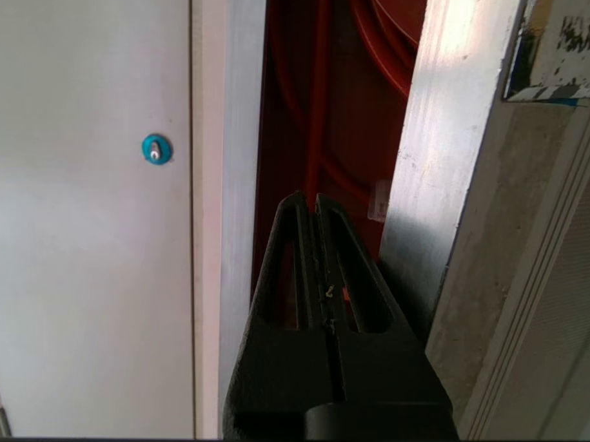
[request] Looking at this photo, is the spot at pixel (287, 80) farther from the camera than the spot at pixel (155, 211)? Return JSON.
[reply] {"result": false}
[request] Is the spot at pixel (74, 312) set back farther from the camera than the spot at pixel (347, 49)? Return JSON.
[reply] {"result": true}
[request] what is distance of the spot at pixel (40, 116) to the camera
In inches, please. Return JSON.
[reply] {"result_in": 26.9}
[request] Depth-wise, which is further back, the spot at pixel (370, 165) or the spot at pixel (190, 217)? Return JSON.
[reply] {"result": "spot at pixel (190, 217)"}
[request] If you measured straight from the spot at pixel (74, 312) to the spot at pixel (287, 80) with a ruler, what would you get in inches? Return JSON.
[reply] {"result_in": 26.5}
